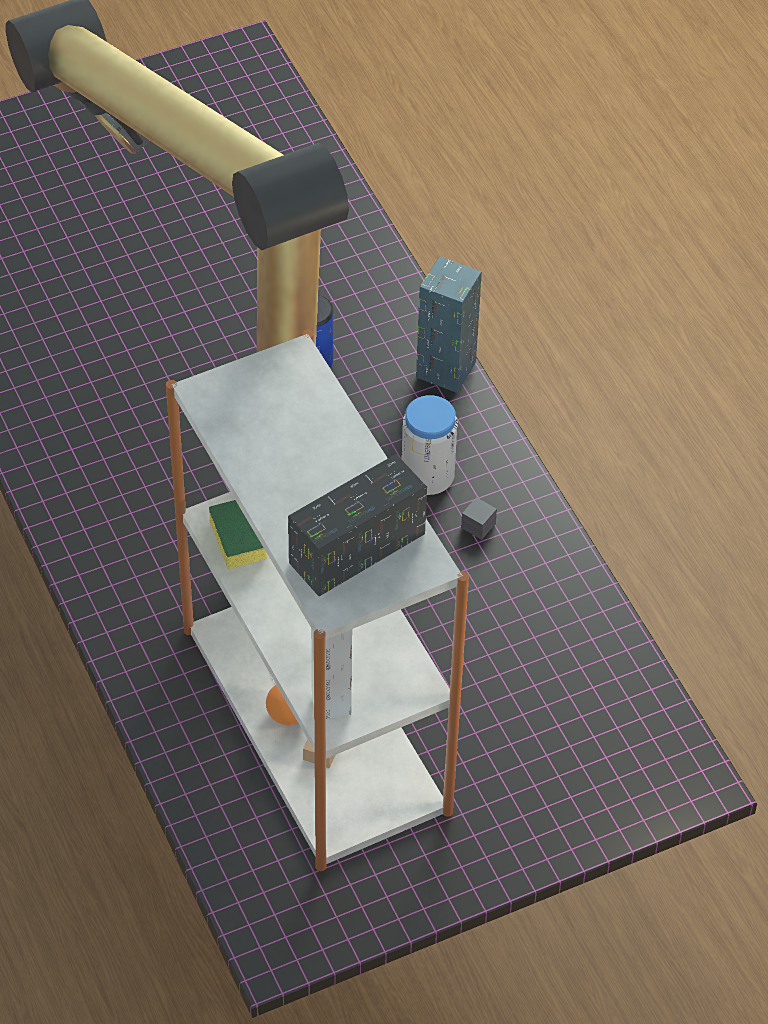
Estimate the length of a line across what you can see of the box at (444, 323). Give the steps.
Physical size ≈ 9.4 cm
Opposite edges: (418, 322), (477, 326)
Size in the image = √((477 − 418)² + (326 − 322)²) = 59 px
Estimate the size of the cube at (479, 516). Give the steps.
Physical size ≈ 4.9 cm
Opposite edges: (470, 533), (486, 504)
Size in the image = √((486 − 470)² + (533 − 504)²) = 33 px
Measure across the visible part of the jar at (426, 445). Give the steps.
Physical size ≈ 7.8 cm
Opposite edges: (402, 445), (455, 445)
Size in the image = 455 − 402 = 53 px
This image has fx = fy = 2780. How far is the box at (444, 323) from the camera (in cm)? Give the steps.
Distance = focal length × physical size ÷ size in the image = 2780 × 9.4 ÷ 59 = 442.9 cm
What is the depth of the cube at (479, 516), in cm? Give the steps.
Distance = focal length × physical size ÷ size in the image = 2780 × 4.9 ÷ 33 = 412.8 cm
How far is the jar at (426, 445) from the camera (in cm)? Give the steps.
Distance = focal length × physical size ÷ size in the image = 2780 × 7.8 ÷ 53 = 409.1 cm
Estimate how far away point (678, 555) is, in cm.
489.1
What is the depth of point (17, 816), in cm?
455.0
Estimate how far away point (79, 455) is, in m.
4.19
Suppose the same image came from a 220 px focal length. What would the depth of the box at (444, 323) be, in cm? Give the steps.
Distance = focal length × physical size ÷ size in the image = 220 × 9.4 ÷ 59 = 35.1 cm
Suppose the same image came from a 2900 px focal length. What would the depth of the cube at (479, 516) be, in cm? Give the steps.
Distance = focal length × physical size ÷ size in the image = 2900 × 4.9 ÷ 33 = 430.6 cm
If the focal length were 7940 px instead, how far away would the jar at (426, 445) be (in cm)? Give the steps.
Distance = focal length × physical size ÷ size in the image = 7940 × 7.8 ÷ 53 = 1168.5 cm
